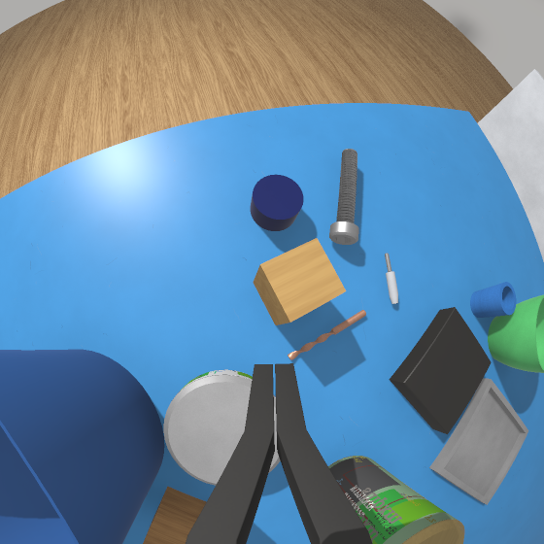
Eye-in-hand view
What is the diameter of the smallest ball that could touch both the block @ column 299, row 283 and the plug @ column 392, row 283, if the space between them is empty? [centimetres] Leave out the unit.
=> 7
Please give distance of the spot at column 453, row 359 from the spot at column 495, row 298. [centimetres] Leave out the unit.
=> 8
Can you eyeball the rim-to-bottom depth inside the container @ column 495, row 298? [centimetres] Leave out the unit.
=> 4
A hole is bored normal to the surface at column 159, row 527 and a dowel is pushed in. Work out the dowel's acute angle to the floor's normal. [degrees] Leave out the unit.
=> 0
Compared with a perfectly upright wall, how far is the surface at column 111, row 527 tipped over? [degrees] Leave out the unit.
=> 0
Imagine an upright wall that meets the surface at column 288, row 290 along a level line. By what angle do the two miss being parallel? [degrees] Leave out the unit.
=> 90
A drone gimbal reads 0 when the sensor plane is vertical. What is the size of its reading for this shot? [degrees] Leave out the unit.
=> 74
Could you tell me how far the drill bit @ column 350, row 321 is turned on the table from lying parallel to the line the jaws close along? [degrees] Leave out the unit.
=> 27
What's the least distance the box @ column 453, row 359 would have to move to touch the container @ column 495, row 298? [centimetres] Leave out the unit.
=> 3
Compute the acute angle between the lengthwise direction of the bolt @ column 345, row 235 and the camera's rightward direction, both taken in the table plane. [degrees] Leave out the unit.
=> 79
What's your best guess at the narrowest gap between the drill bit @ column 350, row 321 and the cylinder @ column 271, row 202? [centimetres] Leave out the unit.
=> 9
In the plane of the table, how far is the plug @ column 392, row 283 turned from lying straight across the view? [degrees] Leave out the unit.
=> 84
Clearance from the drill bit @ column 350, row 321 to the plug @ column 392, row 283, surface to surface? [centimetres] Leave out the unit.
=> 3
